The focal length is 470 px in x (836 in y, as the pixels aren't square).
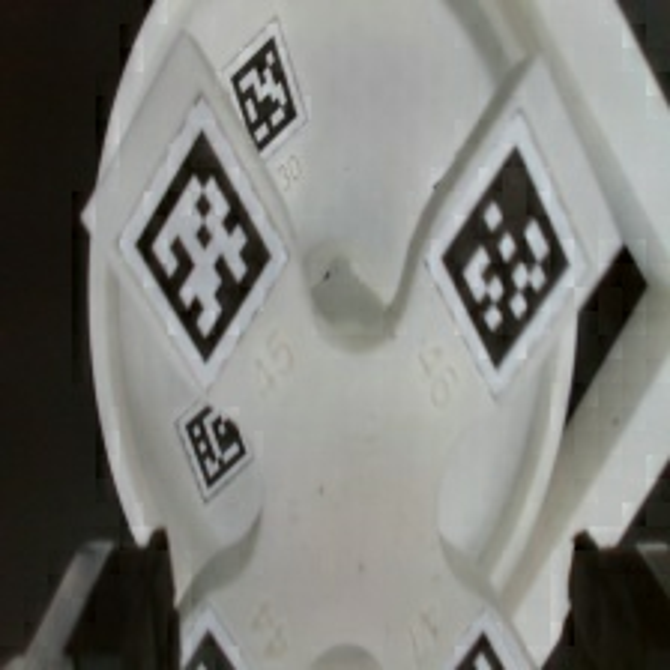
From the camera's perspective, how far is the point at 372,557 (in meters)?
0.106

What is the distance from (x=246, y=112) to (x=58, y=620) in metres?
0.147

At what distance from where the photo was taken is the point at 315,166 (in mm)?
199

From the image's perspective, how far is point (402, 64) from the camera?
0.194m

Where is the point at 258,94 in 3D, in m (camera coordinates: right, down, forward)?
(-0.033, -0.054, 0.193)

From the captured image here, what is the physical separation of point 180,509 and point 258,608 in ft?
0.401

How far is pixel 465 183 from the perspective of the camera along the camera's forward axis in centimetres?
9.5

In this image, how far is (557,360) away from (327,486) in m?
0.139

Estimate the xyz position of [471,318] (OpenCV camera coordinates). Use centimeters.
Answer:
(2.8, -0.1, 9.9)

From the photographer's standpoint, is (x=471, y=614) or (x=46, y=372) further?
(x=46, y=372)

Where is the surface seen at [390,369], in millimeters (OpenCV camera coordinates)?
(11, 5, 100)

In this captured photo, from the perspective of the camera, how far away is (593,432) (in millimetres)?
208

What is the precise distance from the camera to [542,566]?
20.3 cm

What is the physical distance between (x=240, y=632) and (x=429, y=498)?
46 millimetres

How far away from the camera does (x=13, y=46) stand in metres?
0.191

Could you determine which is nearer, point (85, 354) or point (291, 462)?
point (291, 462)

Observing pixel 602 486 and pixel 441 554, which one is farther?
pixel 602 486

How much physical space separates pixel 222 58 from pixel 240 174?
110 millimetres

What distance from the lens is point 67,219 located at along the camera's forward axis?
0.201 meters

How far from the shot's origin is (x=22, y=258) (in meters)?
0.202
